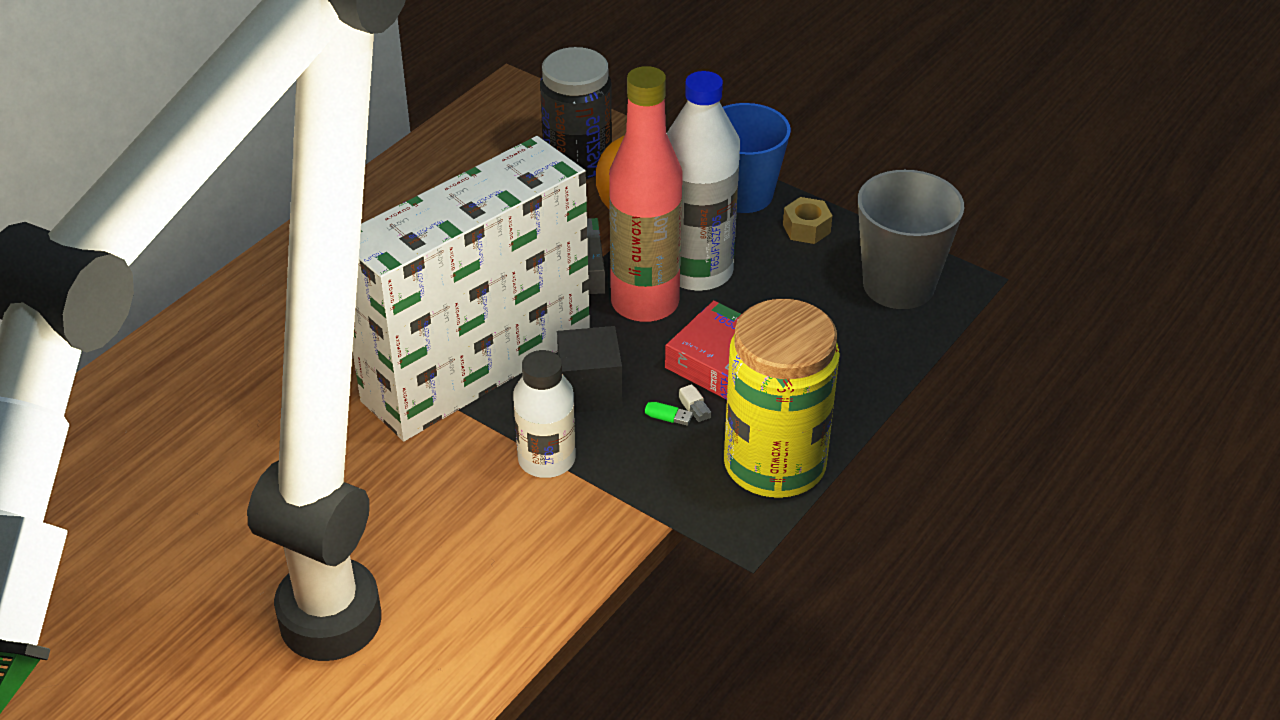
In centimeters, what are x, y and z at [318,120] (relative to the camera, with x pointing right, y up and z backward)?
(-18.8, 14.0, -98.3)

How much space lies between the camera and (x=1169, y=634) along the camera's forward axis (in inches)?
82.73

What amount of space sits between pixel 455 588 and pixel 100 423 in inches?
13.57

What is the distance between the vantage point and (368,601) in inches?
46.82

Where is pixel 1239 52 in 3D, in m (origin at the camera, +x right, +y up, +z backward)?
(1.081, 0.555, -3.037)

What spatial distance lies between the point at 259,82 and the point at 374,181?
66.3cm

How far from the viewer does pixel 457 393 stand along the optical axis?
4.464ft

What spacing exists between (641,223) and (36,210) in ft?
1.841

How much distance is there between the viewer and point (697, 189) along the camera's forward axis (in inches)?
55.24

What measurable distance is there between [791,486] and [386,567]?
1.026 feet

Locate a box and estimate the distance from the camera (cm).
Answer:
(469, 284), 129.8 cm

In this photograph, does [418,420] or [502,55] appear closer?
[418,420]

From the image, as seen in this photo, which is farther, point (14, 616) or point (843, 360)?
point (843, 360)

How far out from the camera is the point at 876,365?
4.634 ft

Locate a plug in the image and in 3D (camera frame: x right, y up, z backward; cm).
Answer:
(694, 403), at (4.4, -3.5, -136.4)

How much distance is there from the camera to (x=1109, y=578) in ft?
7.104

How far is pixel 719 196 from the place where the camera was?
141.3 centimetres

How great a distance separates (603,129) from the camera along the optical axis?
5.125ft

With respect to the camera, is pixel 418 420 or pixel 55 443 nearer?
pixel 55 443
